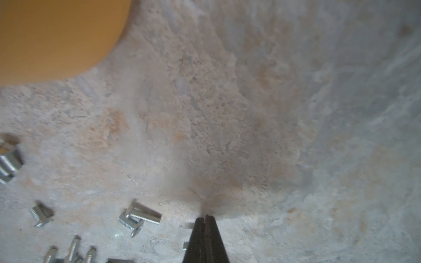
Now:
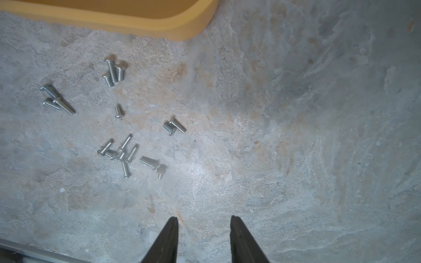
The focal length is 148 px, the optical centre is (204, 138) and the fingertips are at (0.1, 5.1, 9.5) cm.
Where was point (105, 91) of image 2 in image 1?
[7, 188]
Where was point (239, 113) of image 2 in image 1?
[251, 172]
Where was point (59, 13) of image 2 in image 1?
out of view
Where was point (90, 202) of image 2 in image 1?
out of view
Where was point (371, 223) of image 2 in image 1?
out of view
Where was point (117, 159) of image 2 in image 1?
out of view
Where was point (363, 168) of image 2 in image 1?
out of view
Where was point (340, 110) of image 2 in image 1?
out of view
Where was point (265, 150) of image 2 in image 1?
[310, 219]
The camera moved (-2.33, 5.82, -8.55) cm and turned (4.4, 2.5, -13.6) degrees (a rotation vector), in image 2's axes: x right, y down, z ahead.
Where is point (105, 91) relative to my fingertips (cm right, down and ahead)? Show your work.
Same point in image 1: (7, 188)
Lens distortion: small
Without the rotation = (7, 188) rotated by (-4.4, -2.5, 13.6) degrees = (-24, 151)
Parallax in x = -24 − 105 = -129 px
Pixels from centre = -24 − 204 = -228 px
Depth = (focal length × move right − pixels from centre × move ahead) ÷ parallax = (148 × (-2.33) − (-228) × (-8.55)) ÷ (-129) = (-344.84 − 1949.4) ÷ (-129) = -2294.24 ÷ (-129) = 17.8 cm
Right of the camera ≈ -11.9 cm
Down from the camera ≈ -5.3 cm
Offset = (right, down, depth) − fingertips = (-11.9, -5.3, 17.8) − (0.1, 5.1, 9.5) = (-12.0, -10.4, 8.3) cm
Between the fingers? no
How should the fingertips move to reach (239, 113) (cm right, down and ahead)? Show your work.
Same point in image 1: (251, 172)
Lens distortion: small
Without the rotation = (251, 172) rotated by (-4.4, -2.5, 13.6) degrees = (234, 193)
Parallax in y = 193 − 113 = 80 px
Pixels from centre = 193 − 138 = 55 px
Depth = (focal length × move down − pixels from centre × move ahead) ÷ parallax = (148 × 5.82 − 55 × (-8.55)) ÷ 80 = (861.36 − (-470.25)) ÷ 80 = 1331.61 ÷ 80 = 16.6 cm
Right of the camera = (x − centre x) × depth ÷ focal length = (239 − 204) × 16.6 ÷ 148 = 3.9 cm
Down from the camera = (y − centre y) × depth ÷ focal length = (113 − 138) × 16.6 ÷ 148 = -2.8 cm
Offset = (right, down, depth) − fingertips = (3.9, -2.8, 16.6) − (0.1, 5.1, 9.5) = (3.8, -7.9, 7.1) cm
Between the fingers? no
